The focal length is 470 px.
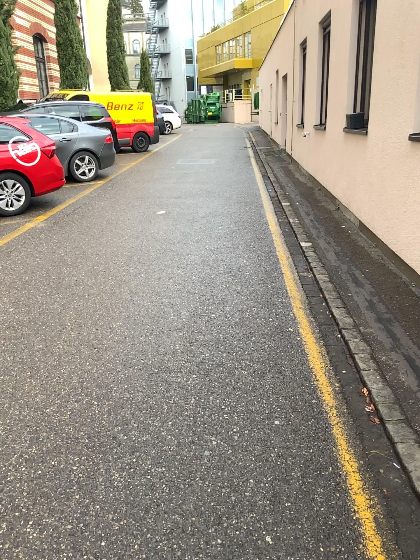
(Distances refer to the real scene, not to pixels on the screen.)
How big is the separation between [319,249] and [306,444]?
3036mm

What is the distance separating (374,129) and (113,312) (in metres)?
3.06

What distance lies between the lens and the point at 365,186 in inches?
192

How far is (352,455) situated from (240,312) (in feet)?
5.38

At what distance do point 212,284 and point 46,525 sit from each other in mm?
2623

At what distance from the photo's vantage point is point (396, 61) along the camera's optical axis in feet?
13.5

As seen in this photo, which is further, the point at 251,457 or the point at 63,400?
the point at 63,400

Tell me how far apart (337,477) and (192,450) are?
656 millimetres

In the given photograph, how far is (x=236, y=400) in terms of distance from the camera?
2.56 m

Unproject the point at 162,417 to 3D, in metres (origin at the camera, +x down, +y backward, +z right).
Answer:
(0.75, -2.41, -0.24)

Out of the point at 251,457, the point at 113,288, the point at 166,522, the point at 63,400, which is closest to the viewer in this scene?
the point at 166,522

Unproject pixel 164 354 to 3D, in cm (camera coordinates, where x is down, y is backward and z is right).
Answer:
(52, -303, -29)

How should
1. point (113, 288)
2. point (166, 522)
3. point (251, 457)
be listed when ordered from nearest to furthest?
point (166, 522) < point (251, 457) < point (113, 288)

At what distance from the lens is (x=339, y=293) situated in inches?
153

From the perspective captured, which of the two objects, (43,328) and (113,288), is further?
(113,288)

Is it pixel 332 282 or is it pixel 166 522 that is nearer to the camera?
pixel 166 522

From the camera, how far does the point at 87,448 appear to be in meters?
2.20

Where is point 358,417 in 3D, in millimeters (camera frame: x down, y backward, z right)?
(742, -2398, 771)

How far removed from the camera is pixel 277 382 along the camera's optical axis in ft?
8.92

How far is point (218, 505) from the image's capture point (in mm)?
1891

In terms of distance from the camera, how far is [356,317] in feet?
11.3

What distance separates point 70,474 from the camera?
2.05 m

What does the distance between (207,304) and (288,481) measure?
6.33 feet
